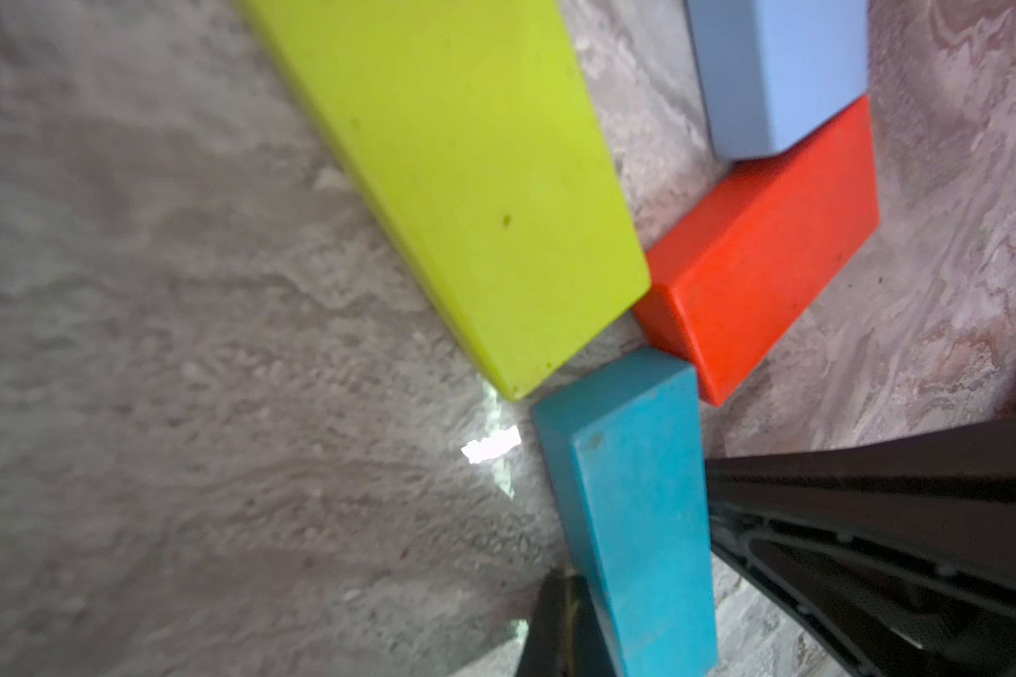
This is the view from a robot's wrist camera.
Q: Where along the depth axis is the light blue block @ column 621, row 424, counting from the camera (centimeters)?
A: 7.2cm.
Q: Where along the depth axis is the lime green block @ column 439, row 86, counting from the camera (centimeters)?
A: 4.6cm.
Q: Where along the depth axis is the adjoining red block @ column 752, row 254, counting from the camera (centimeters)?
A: 7.8cm.
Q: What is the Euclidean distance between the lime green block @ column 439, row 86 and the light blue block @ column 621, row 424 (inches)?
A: 2.1in.
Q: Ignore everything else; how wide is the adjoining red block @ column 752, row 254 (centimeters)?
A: 3.1cm.
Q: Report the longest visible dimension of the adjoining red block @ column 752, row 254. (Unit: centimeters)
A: 6.0cm.
